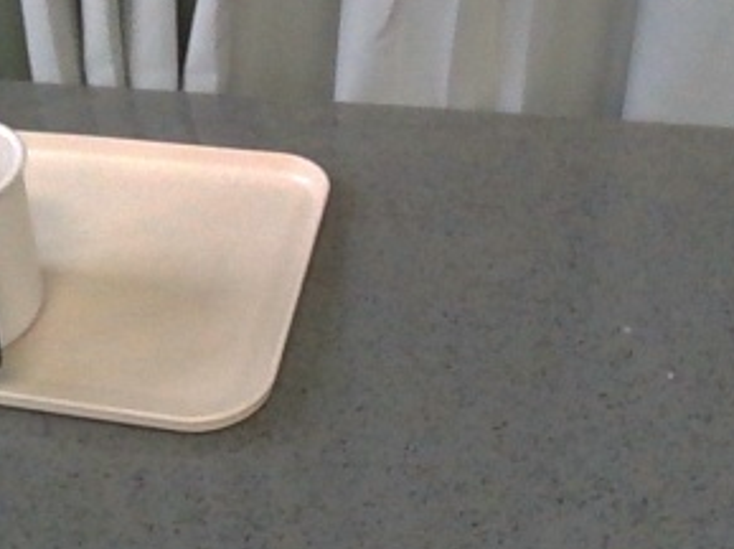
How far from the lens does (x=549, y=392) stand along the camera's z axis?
0.465 metres

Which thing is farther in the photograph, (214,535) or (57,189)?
(57,189)

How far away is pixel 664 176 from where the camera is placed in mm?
631

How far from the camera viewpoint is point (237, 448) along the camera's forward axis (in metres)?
0.430

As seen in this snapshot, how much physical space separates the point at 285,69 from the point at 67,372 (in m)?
0.316

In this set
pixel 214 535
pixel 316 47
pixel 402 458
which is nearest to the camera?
pixel 214 535

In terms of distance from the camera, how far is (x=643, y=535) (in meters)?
0.402

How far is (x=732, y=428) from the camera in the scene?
45.2 cm

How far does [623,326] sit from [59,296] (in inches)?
11.08

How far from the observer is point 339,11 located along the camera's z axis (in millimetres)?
671

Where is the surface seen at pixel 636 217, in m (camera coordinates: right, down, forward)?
(0.153, -0.033, 0.591)

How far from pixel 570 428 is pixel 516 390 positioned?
0.100ft

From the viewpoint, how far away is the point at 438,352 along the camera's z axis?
48.5 cm

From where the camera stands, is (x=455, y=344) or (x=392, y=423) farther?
(x=455, y=344)

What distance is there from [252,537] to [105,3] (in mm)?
403

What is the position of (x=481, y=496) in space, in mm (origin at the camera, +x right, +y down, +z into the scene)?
(45, 88, 414)

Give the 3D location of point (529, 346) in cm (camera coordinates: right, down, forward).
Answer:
(7.6, 3.4, 49.1)

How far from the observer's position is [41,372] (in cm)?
46.2

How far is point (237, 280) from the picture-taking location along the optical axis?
0.527 metres

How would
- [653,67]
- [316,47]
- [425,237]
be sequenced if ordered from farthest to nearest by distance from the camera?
[316,47], [653,67], [425,237]

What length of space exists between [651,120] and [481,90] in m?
0.116

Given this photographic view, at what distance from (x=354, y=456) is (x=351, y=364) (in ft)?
0.190

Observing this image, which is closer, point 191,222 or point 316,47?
point 191,222
